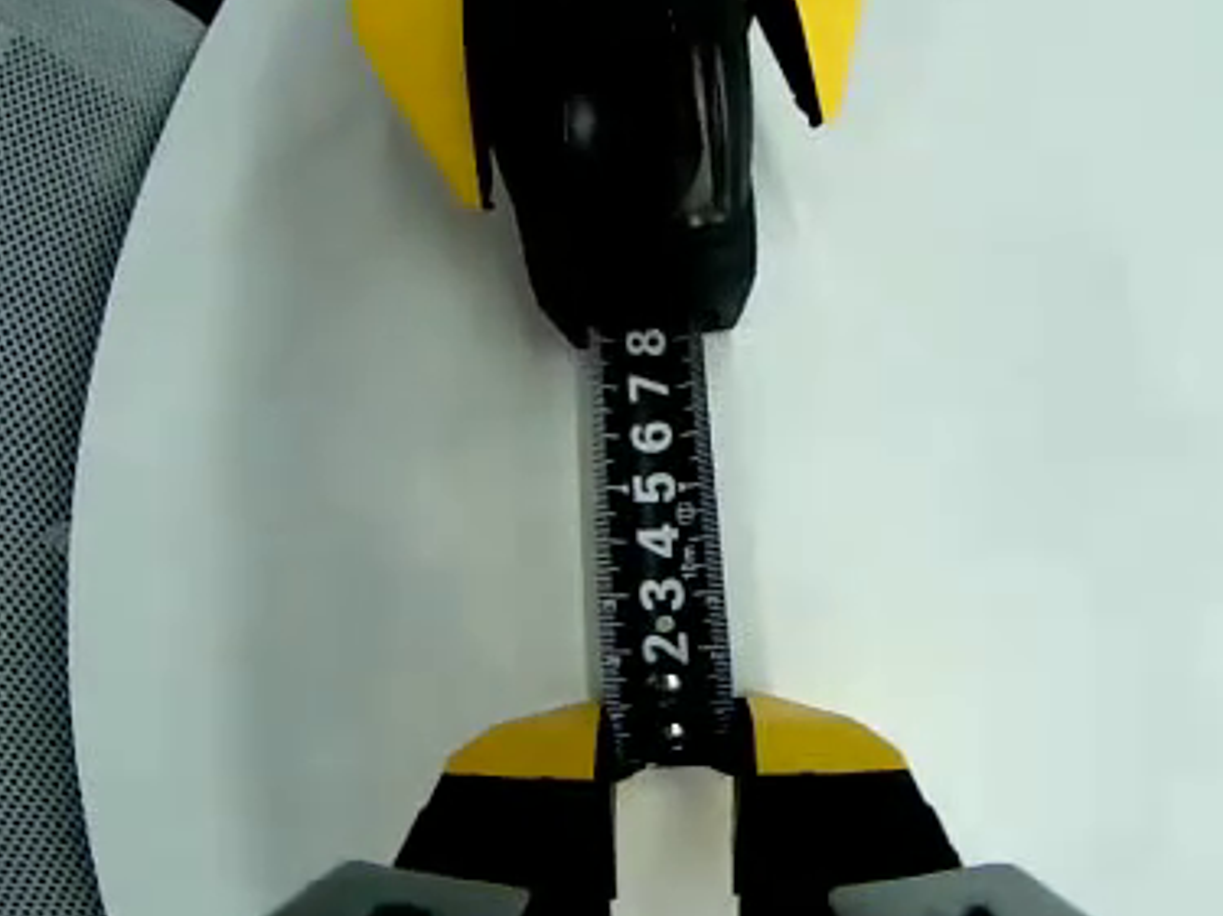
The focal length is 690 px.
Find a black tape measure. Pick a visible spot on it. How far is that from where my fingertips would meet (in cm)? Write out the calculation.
Where the fingertips would meet: at (701, 696), depth ≈ 12.5 cm
Black tape measure: at (666, 702), depth ≈ 11.3 cm
Forward = object depth − fingertip depth = 11.3 − 12.5 = -1.2 cm
Right of the fingertips ≈ -0.7 cm
Down from the fingertips ≈ -0.5 cm
Total distance = √(forward² + right² + down²) = √((-1.2)² + (-0.7)² + (-0.5)²) = 1.5 cm
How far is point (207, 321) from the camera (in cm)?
16.0
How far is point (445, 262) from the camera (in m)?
0.160
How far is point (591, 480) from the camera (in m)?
0.141
